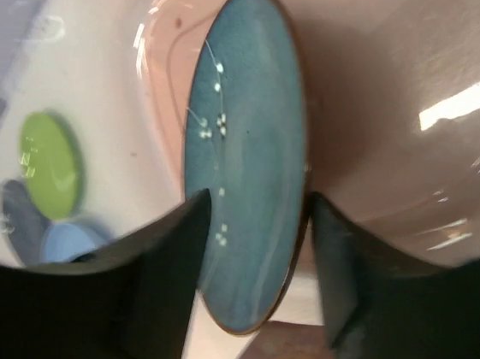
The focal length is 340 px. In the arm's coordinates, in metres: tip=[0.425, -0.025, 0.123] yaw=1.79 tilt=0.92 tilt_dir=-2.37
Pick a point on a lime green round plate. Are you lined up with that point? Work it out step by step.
Lime green round plate: at (48, 154)
Spot straight below the gripper: (349, 168)
Gap right in the image ~ -0.429 m
Gap up in the image ~ -0.022 m (measured parallel to the ground, though from here the point appears above the landing spot)
Image right, in the arm's axes = (cos(yaw), sin(yaw)) = (cos(1.79), sin(1.79)) = (-0.217, 0.976)
Image up, in the arm's axes = (-sin(yaw), cos(yaw)) = (-0.976, -0.217)
Move = gap right * image right + gap up * image up = -0.429 * (-0.217, 0.976) + (-0.022) * (-0.976, -0.217) = (0.115, -0.414) m
New position = tip + move = (0.425, -0.025) + (0.115, -0.414) = (0.540, -0.439) m
Distance to move = sqrt(0.115**2 + (-0.414)**2) = 0.430 m
Lined up (within 0.02 m)? 0.430 >= 0.02, so no
